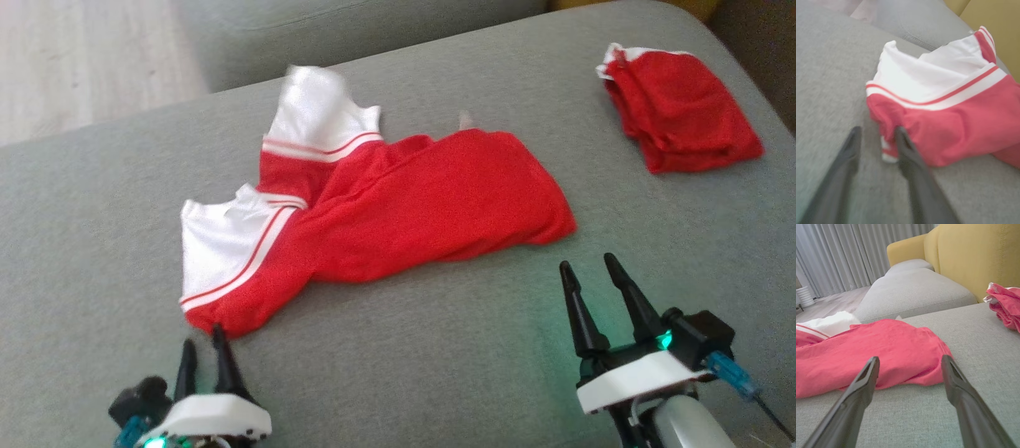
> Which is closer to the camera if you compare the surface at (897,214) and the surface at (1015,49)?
It's the surface at (897,214).
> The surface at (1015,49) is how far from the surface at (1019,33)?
That's roughly 8.7 centimetres.
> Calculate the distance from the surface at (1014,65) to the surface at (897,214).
About 87.6 centimetres, straight-line.
